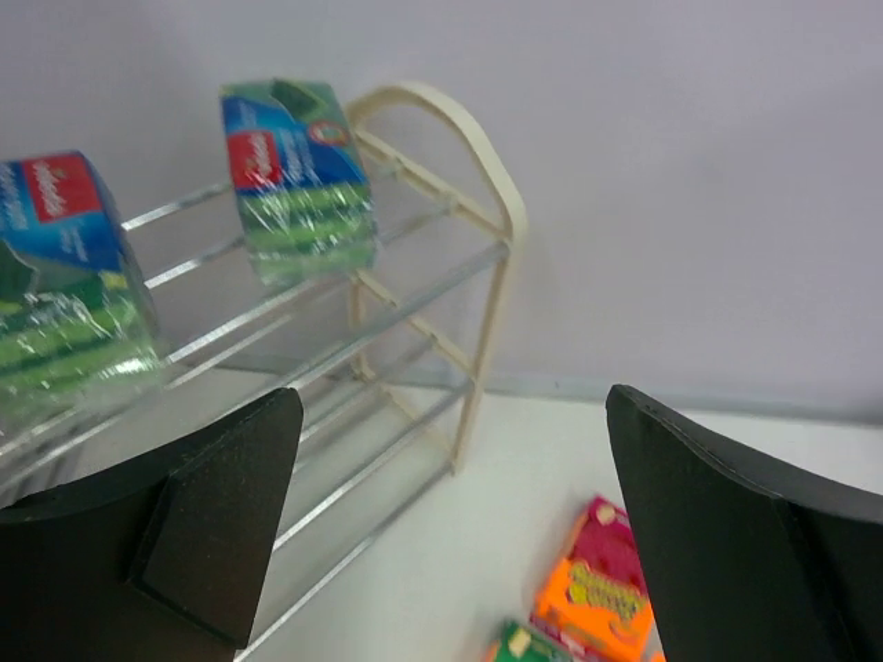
Assuming grippers parked at each side edge of the image and the closer one picks things up, will the right gripper pick up the green sponge pack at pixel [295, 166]?
A) yes B) no
B) no

I want a half-size crop that excludes the green sponge pack. Which half do I discard, right or left?
A) left B) right
A) left

